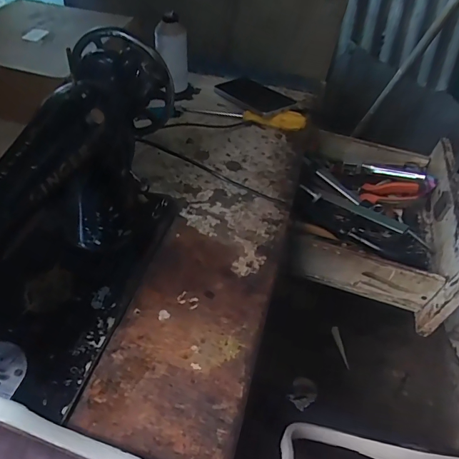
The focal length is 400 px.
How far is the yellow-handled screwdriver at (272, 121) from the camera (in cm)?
69.6
